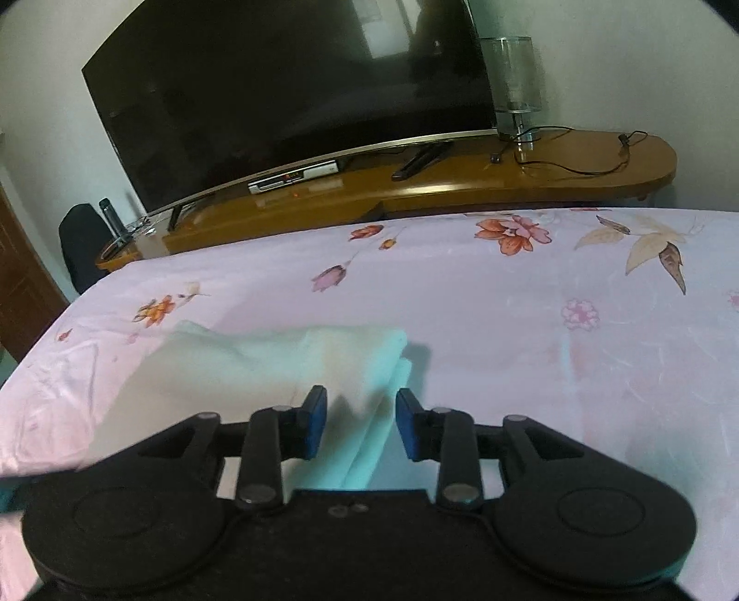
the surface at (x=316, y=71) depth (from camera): 62 cm
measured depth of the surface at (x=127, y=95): 72 cm
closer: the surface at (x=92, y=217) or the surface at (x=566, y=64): The surface at (x=566, y=64)
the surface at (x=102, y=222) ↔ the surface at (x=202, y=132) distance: 126 cm
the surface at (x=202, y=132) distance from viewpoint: 79 cm
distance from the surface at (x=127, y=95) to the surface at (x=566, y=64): 128 cm
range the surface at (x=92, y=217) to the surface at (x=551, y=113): 223 cm
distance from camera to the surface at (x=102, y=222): 151 cm
